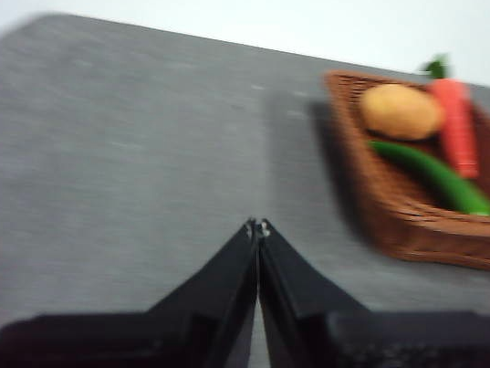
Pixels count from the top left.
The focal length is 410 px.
(1) If the yellow-orange fruit @ x=401, y=110 stays put, does the brown wicker basket @ x=388, y=194 need a nudge closer to the camera or farther from the camera to meet it?
Solution: farther
(2) The pepper stays still: does the gripper need to go right to line up with it? True or false?
Solution: true
(3) From the pepper @ x=433, y=177 to the brown wicker basket @ x=388, y=194: what is the 3D move in camera-relative left/right, up/down and forward/back? Report lengths in centimetres. Roughly is fine.
Solution: left 7 cm, down 1 cm, back 10 cm
(4) is the yellow-orange fruit @ x=401, y=110 down or up from the pepper in the photo? one word answer
Solution: up
(5) To line up with the yellow-orange fruit @ x=401, y=110, should the gripper sidestep left or right?
Solution: right
